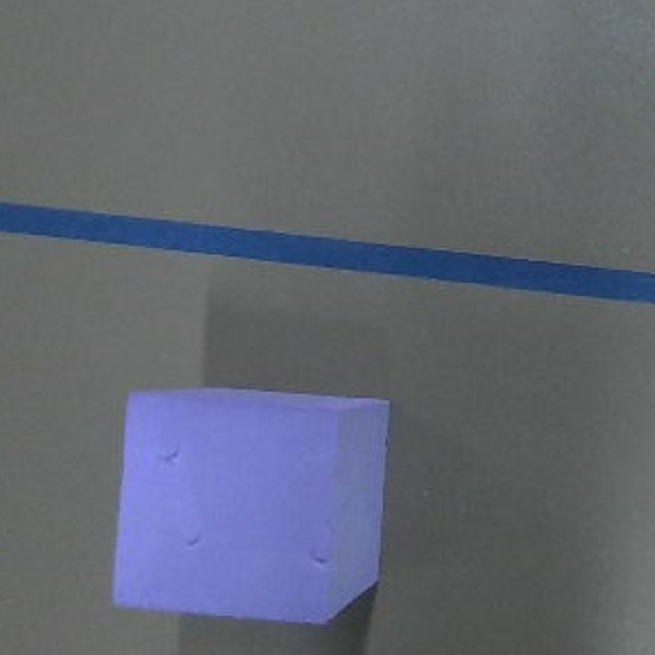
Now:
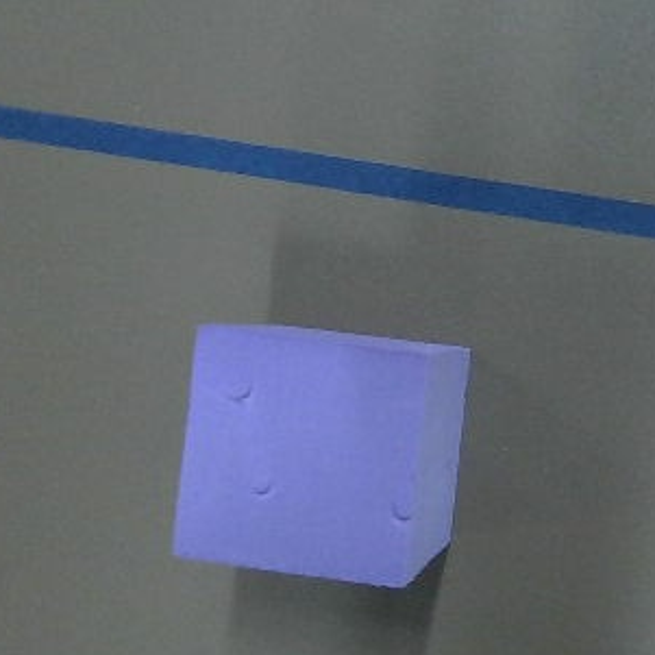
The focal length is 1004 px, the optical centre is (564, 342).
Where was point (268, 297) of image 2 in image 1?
[200, 361]
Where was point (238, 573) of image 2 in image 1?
[180, 616]
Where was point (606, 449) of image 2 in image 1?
[517, 487]
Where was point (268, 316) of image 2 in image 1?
[202, 379]
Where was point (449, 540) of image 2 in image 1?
[377, 578]
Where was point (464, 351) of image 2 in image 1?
[383, 403]
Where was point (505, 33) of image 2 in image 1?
[409, 112]
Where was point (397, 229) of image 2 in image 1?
[317, 294]
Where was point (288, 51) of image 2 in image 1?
[212, 136]
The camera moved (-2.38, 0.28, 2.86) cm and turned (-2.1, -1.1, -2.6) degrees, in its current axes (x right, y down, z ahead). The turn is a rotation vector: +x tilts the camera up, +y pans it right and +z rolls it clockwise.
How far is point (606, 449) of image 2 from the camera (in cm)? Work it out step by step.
Match in image 1: (517, 487)
Lens distortion: small
With the camera's turn undone = (517, 487) rotated by (2.1, 1.1, 2.6) degrees = (531, 448)
Parallax in x = 531 − 606 = -75 px
Pixels from centre = 531 − 564 = -33 px
Depth = (focal length × move right − pixels from centre × move ahead) / parallax = (1004 × (-2.38) − (-33) × 2.86) / (-75) = (-2389.52 − (-94.38)) / (-75) = -2295.14 / (-75) = 30.6 cm
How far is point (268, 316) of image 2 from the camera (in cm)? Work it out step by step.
Match in image 1: (202, 379)
Lens distortion: small
With the camera's turn undone = (202, 379) rotated by (2.1, 1.1, 2.6) degrees = (223, 326)
Parallax in x = 223 − 268 = -45 px
Pixels from centre = 223 − 564 = -341 px
Depth = (focal length × move right − pixels from centre × move ahead) / parallax = (1004 × (-2.38) − (-341) × 2.86) / (-45) = (-2389.52 − (-975.26)) / (-45) = -1414.26 / (-45) = 31.4 cm
